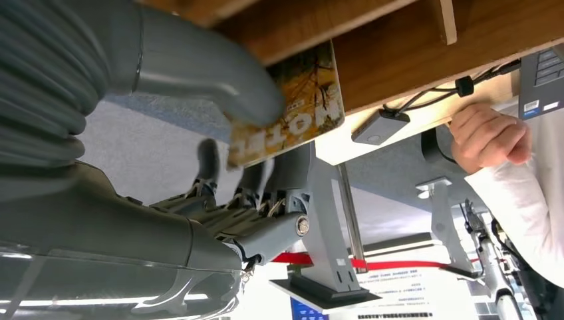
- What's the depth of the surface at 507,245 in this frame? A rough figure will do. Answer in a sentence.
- The camera is separated from the surface at 507,245 by 1.7 m.
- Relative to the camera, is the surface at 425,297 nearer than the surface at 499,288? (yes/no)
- no
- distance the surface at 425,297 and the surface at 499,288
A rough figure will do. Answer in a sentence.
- Between the surface at 425,297 and the surface at 499,288, the distance is 7.1 m.
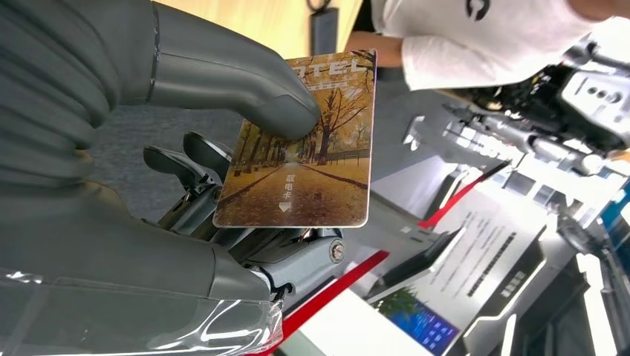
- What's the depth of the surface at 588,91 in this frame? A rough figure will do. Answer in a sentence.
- The camera is separated from the surface at 588,91 by 1.6 m.
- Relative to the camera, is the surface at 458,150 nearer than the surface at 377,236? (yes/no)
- no
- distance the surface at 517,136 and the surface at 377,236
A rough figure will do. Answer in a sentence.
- Between the surface at 517,136 and the surface at 377,236, the distance is 1.1 m.
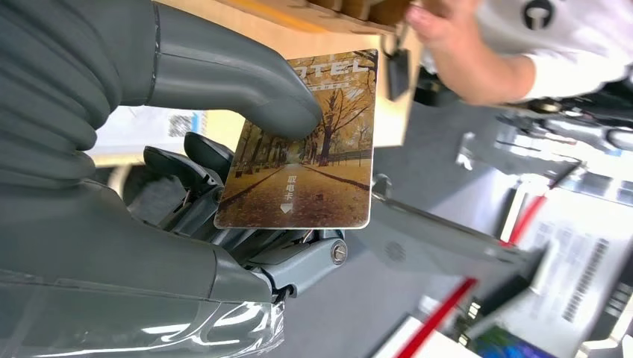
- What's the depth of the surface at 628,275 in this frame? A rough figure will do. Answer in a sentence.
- The camera is separated from the surface at 628,275 by 6.7 m.
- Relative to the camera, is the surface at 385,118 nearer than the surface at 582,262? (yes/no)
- yes
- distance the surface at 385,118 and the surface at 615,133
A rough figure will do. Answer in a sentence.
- Between the surface at 385,118 and the surface at 615,133, the distance is 1.7 m.
